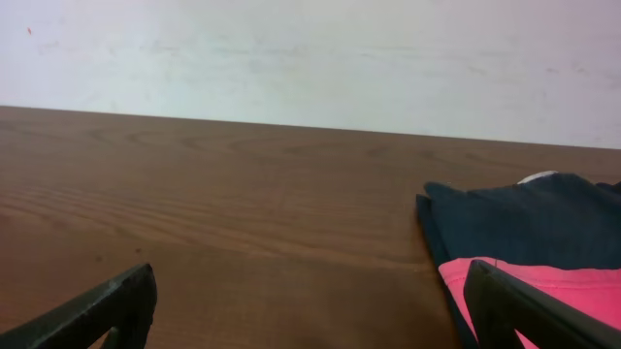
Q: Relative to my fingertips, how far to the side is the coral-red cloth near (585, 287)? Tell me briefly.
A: Maybe 0.23m to the right.
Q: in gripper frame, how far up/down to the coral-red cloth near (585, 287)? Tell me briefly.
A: Go 0.12m down.
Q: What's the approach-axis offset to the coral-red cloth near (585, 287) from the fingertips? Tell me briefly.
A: 0.13m more.
